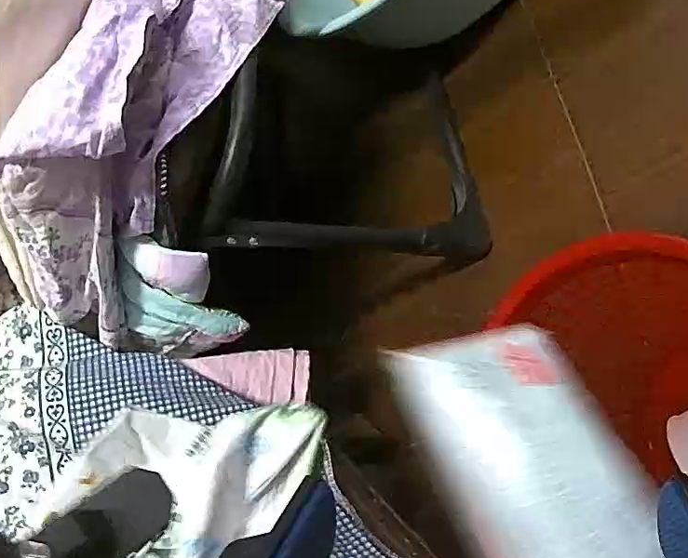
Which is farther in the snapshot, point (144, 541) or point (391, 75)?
point (391, 75)

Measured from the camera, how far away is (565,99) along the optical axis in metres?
0.51

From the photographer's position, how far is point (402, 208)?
0.68 m

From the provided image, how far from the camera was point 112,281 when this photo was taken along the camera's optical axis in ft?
1.49

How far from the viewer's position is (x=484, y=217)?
1.872ft

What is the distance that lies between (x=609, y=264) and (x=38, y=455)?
412 mm

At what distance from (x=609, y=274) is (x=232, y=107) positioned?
31.5 cm

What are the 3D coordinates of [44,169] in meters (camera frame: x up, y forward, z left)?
(0.075, 0.342, 0.205)

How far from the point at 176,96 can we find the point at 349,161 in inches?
15.67

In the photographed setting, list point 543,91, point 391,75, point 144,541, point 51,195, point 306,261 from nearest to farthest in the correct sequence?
point 144,541
point 51,195
point 543,91
point 391,75
point 306,261

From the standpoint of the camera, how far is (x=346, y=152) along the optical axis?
804mm

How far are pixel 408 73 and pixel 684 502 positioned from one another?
0.71 m

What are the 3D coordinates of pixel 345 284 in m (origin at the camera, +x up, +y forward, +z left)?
(-0.007, 0.758, -0.002)

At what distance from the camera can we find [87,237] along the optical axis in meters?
0.41

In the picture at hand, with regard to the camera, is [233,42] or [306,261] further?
[306,261]

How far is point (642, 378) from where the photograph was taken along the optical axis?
333mm

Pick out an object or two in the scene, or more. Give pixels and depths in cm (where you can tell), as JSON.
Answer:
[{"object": "red basket", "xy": [683, 283], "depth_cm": 24.5}, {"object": "tilted white packet", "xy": [544, 506]}]

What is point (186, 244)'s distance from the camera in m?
0.44
